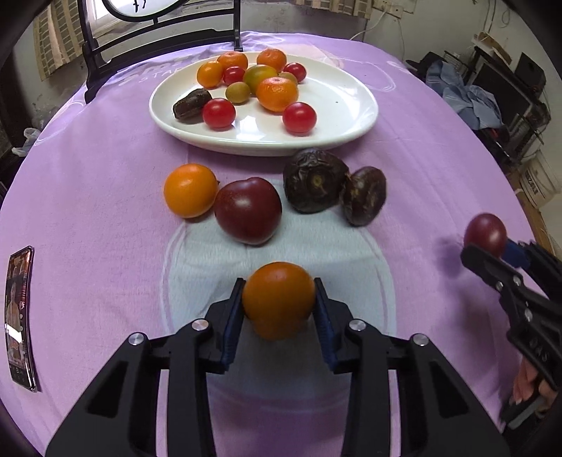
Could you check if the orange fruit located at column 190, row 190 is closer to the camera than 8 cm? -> No.
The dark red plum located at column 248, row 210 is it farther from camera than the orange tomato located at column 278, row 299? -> Yes.
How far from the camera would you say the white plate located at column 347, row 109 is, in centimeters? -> About 22.2 cm.
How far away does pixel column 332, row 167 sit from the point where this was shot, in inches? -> About 5.4 in.
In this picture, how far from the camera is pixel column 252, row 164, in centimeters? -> About 17.5 cm.
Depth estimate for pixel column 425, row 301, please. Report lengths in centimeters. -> About 12.9 cm.
